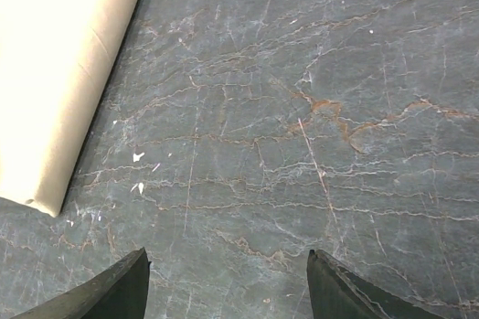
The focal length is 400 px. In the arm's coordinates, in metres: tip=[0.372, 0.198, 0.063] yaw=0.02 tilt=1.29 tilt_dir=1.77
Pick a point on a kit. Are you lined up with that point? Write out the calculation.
Kit: at (28, 83)
Where the gripper would land if lowered straight down: (285, 279)
Gap right in the image ≈ -0.198 m
Gap up in the image ≈ 0.171 m
Image right, in the arm's axes = (cos(yaw), sin(yaw)) = (cos(0.02), sin(0.02)) = (1.000, 0.020)
Image up, in the arm's axes = (-sin(yaw), cos(yaw)) = (-0.020, 1.000)
Move = gap right × image right + gap up × image up = -0.198 × (1.000, 0.020) + 0.171 × (-0.020, 1.000) = (-0.201, 0.167) m
Goal = tip + move = (0.372, 0.198) + (-0.201, 0.167) = (0.171, 0.365) m
Length of the move = √((-0.201)² + 0.167²) = 0.261 m
Lined up (within 0.02 m)? 0.261 ≥ 0.02, so no
